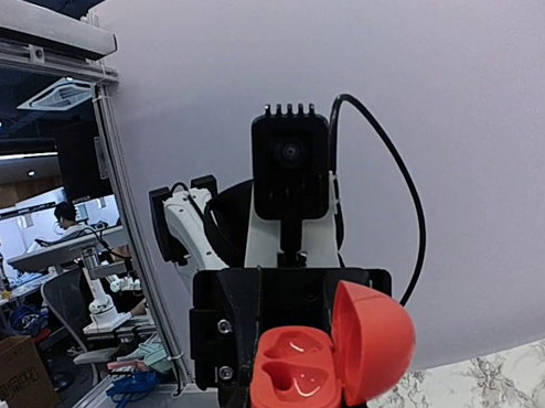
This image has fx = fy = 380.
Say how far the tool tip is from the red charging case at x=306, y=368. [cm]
Approx. 2.0 centimeters.
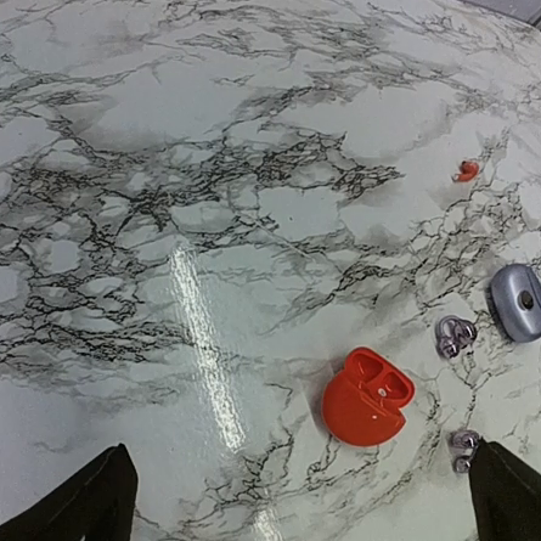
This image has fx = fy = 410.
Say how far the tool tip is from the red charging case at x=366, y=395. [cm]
Approx. 12.2 centimeters.
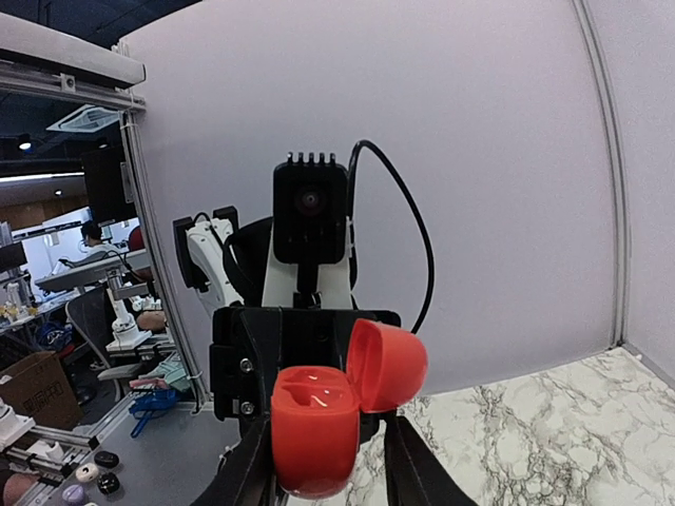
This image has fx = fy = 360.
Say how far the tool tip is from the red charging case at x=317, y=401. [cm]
Approx. 2.0 centimeters.
